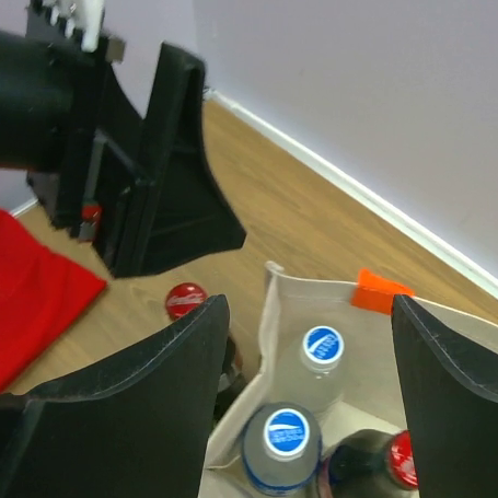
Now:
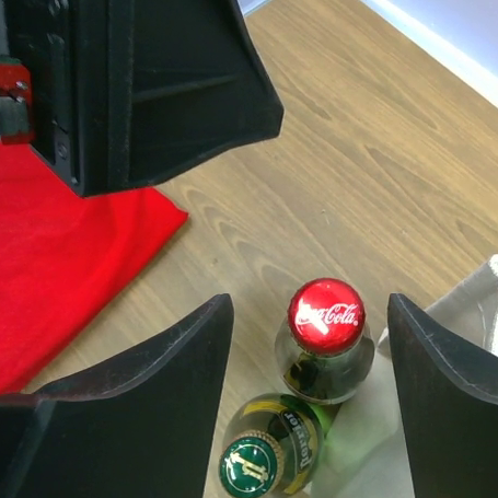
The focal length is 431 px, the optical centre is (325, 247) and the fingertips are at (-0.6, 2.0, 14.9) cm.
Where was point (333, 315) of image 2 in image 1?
[190, 300]
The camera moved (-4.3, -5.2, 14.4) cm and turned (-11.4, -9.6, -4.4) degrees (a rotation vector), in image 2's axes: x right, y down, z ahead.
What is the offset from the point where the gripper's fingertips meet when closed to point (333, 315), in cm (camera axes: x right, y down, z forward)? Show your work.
Same point in image 1: (190, 300)
Lens distortion: small
With the camera's turn undone = (190, 300) rotated by (11.4, 9.6, 4.4) degrees = (266, 206)
Shift in y = 206 − 315 = -109 px
Pixels from centre = 206 − 247 = -41 px
Depth = (focal length × move down − pixels from centre × move ahead) / shift = (431 × (-5.2) − (-41) × 14.4) / (-109) = (-2241.2 − (-590.4)) / (-109) = -1650.8 / (-109) = 15.1 cm
Right of the camera = (x − centre x) × depth / focal length = (333 − 325) × 15.1 / 431 = 0.3 cm
Down from the camera = (y − centre y) × depth / focal length = (315 − 247) × 15.1 / 431 = 2.4 cm
From the fingertips = (right, down, depth) − fingertips = (0.3, 2.4, 15.1) − (-0.6, 2.0, 14.9) = (0.9, 0.4, 0.2) cm
Between the fingers? yes
